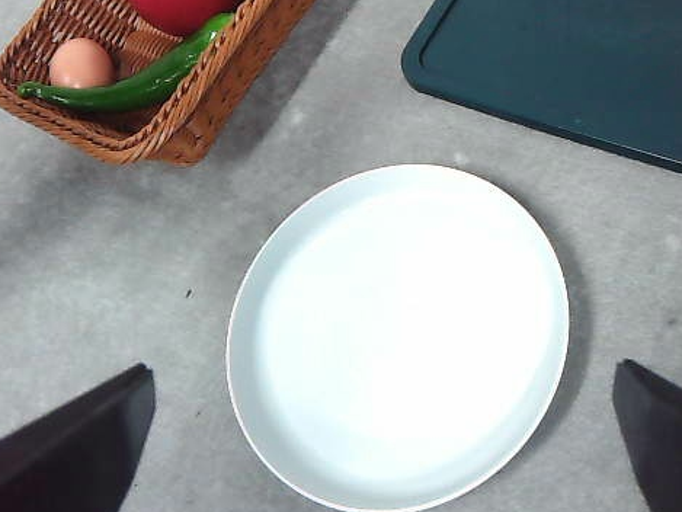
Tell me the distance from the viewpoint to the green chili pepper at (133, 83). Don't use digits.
forty-six centimetres
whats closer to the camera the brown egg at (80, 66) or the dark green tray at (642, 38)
the dark green tray
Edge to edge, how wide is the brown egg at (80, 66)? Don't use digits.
four centimetres
